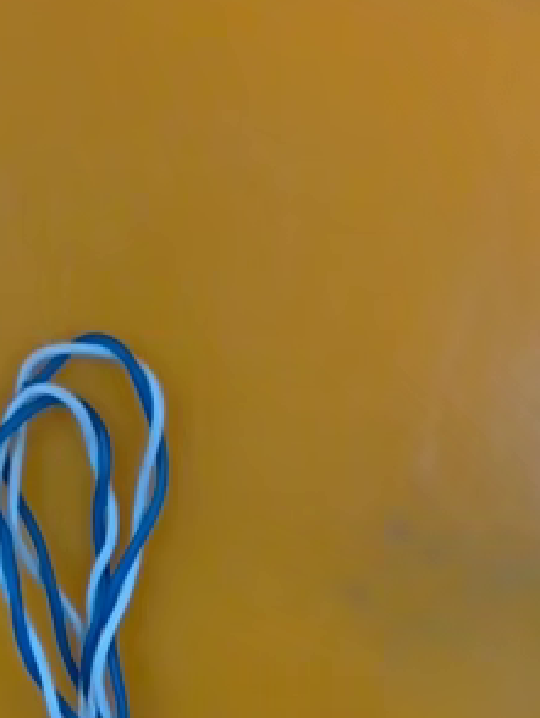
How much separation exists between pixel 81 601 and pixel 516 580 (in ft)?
0.155

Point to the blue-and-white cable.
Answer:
(94, 555)

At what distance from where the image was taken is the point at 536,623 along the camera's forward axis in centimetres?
10.6

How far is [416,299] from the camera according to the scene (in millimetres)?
104

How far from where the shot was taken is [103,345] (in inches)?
3.86

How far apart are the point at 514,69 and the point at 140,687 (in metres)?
0.075

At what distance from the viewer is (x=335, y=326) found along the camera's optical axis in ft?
0.337

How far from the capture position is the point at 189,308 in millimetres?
101

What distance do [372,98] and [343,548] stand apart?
46mm

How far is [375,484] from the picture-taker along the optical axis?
104 millimetres

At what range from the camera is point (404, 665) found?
0.105 metres

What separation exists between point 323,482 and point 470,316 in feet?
0.075

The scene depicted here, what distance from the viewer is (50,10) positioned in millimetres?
99

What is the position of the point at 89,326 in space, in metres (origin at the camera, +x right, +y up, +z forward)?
(-0.019, 0.003, 0.099)

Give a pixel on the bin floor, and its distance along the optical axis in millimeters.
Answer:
(458, 216), 104 millimeters

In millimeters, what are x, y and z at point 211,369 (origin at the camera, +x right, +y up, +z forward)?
(-6, -1, 101)
